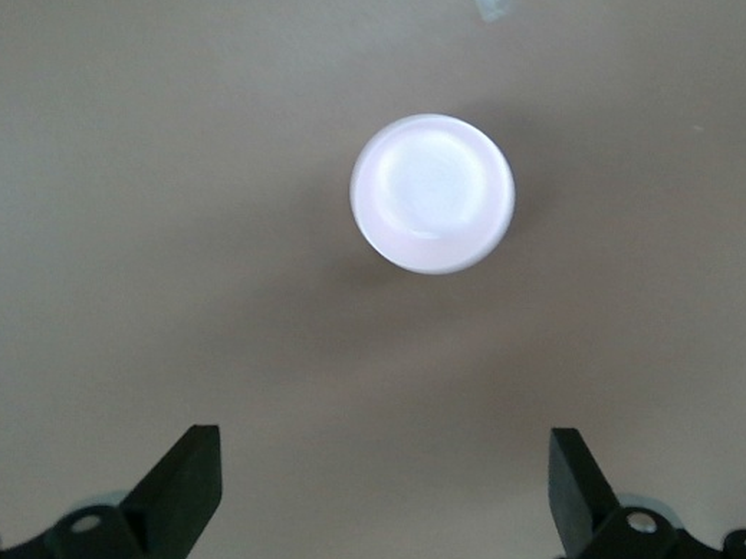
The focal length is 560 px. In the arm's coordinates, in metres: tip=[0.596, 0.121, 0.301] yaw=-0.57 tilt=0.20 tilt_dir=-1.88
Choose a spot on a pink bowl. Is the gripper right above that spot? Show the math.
Pink bowl: pixel (433, 194)
Spot straight below the gripper: (390, 202)
Offset right in the picture ≈ 0.035 m
Offset up in the picture ≈ 0.005 m
Picture right, in the arm's axes = (cos(yaw), sin(yaw)) = (cos(-0.57), sin(-0.57)) = (0.842, -0.540)
Picture up, in the arm's axes = (-sin(yaw), cos(yaw)) = (0.540, 0.842)
Move = offset right * picture right + offset up * picture up = 0.035 * (0.842, -0.540) + 0.005 * (0.540, 0.842) = (0.032, -0.015) m
Target = tip + move = (0.596, 0.121) + (0.032, -0.015) = (0.628, 0.106) m
Length of the move = sqrt(0.032^2 + (-0.015)^2) = 0.035 m
Lined up (within 0.02 m)? 0.035 >= 0.02, so no
